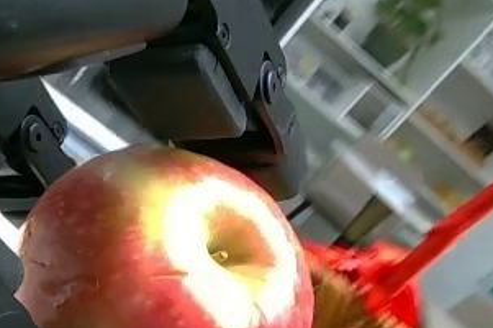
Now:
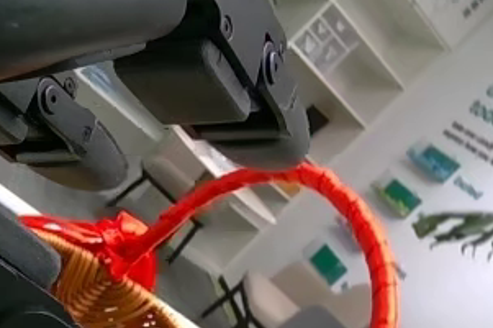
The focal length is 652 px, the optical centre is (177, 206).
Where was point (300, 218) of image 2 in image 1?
[475, 248]
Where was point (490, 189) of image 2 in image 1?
out of view
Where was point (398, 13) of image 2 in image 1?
out of view
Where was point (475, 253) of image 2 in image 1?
out of view
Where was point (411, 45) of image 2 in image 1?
out of view
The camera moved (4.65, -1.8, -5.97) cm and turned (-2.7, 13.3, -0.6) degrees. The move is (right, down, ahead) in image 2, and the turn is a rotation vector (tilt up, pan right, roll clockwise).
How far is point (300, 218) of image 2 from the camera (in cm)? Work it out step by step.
Same point in image 1: (475, 248)
Lens distortion: small
Without the rotation = (475, 248) rotated by (2.7, -13.3, 0.6) degrees = (306, 217)
Shift in x = 306 − 300 = 6 px, too small to triangulate
Estimated depth ≈ 400.5 cm
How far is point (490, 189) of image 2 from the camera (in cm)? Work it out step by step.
Same point in image 1: out of view, so can't triangulate
Estimated depth ≈ 316.5 cm
